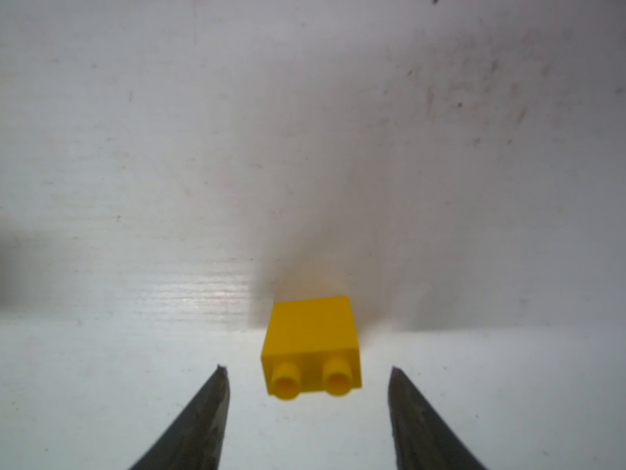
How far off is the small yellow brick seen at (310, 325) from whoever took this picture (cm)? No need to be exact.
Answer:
The camera is 10 cm from the small yellow brick seen at (310, 325).
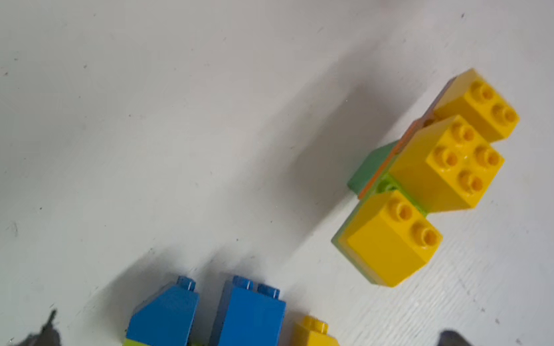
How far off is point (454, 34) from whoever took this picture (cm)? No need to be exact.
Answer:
The camera is 36 cm from point (454, 34).
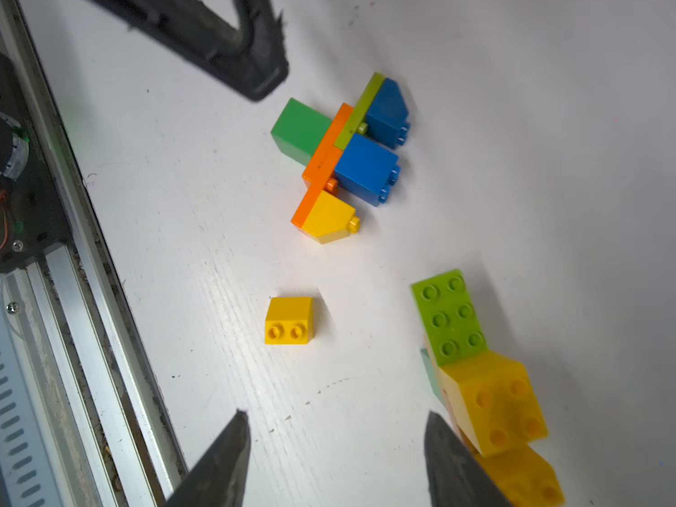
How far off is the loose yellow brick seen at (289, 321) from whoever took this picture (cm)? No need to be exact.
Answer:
The camera is 22 cm from the loose yellow brick seen at (289, 321).
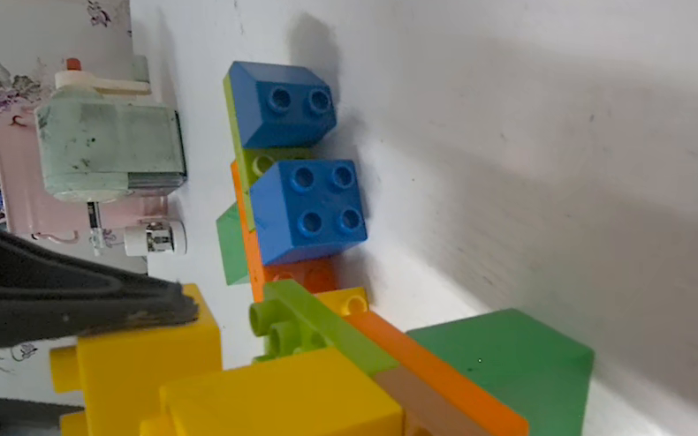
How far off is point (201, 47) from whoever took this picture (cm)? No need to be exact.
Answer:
The camera is 40 cm from point (201, 47).
